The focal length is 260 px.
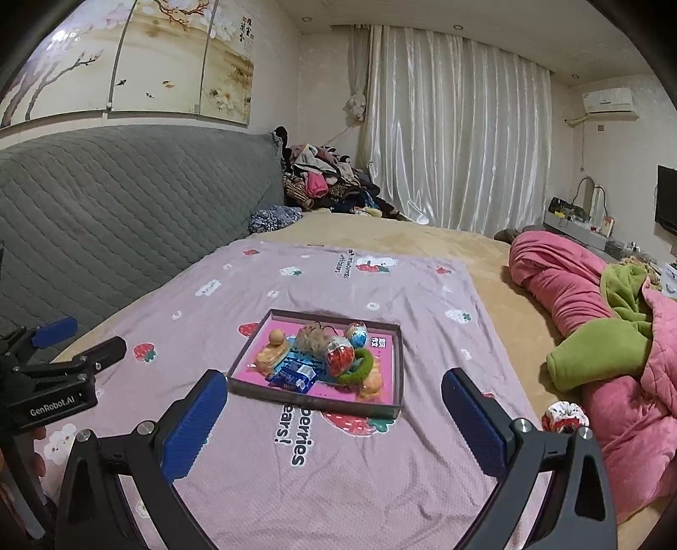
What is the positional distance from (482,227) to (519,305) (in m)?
2.182

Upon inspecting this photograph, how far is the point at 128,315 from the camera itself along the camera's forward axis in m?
0.547

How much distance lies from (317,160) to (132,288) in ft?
5.744

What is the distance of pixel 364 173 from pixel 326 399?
2.529 metres

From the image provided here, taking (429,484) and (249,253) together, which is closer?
(429,484)

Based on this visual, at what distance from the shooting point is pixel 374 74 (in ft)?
6.300

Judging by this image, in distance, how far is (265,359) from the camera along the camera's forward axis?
18.33 inches

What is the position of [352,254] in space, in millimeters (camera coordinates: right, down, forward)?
(63, -160, 1011)

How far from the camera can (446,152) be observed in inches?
85.88

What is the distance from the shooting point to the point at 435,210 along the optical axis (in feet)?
8.056

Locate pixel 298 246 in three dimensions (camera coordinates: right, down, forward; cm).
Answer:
(-15.9, -20.7, 106.4)

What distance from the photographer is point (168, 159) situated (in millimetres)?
748

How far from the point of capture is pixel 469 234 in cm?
151.8

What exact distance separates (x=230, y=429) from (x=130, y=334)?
0.386m

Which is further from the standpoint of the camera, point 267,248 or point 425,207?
point 425,207

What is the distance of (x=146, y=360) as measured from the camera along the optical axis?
0.437 metres

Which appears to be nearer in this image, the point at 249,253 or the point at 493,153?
the point at 249,253

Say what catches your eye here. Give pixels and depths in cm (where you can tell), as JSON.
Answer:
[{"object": "green blanket", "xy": [593, 360]}, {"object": "tray", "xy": [313, 400], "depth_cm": 40.1}, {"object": "rolled pink quilt", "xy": [567, 288]}, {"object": "red-and-white scrunchie", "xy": [565, 417]}]
